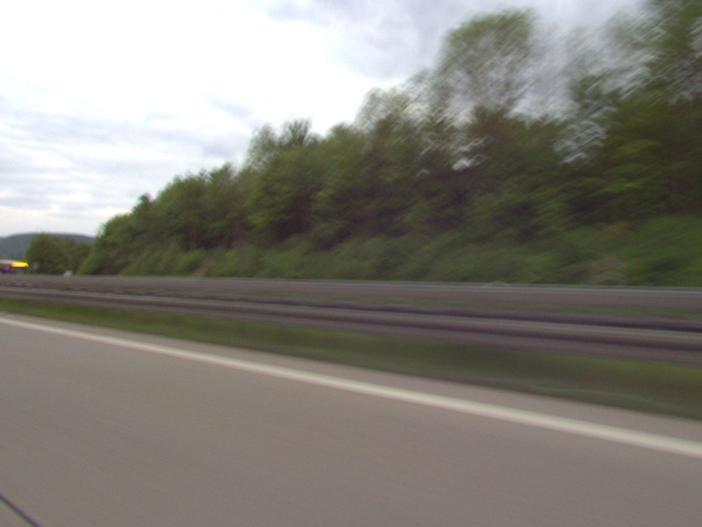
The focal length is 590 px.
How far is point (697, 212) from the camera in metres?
36.8

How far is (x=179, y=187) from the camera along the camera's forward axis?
258 feet

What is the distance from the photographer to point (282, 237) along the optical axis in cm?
6281

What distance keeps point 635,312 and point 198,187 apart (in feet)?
248

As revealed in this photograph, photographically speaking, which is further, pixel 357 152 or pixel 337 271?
pixel 357 152

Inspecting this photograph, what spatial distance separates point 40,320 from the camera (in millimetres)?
17362

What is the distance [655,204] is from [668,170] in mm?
3428

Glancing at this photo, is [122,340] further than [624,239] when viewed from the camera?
No

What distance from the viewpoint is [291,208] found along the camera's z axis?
5892 centimetres

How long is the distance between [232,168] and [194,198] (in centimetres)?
741

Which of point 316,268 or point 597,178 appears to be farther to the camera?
point 316,268

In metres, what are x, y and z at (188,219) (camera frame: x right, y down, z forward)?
(-21.61, -5.78, 80.17)

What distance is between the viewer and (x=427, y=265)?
42.3 metres

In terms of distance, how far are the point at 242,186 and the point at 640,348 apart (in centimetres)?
6000

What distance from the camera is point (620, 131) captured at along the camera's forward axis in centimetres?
3760

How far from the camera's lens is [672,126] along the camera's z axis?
36999 millimetres

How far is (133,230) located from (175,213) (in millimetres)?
7156

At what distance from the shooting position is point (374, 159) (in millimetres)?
51472

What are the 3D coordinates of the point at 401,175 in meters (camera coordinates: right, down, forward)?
(4.30, -7.30, 49.47)

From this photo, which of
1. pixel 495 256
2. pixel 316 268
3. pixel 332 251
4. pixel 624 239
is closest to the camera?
pixel 624 239

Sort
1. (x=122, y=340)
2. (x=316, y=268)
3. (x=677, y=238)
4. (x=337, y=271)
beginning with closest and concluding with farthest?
1. (x=122, y=340)
2. (x=677, y=238)
3. (x=337, y=271)
4. (x=316, y=268)

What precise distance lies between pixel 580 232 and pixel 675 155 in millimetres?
10058

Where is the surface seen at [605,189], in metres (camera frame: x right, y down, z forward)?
(17.06, -4.83, 37.93)
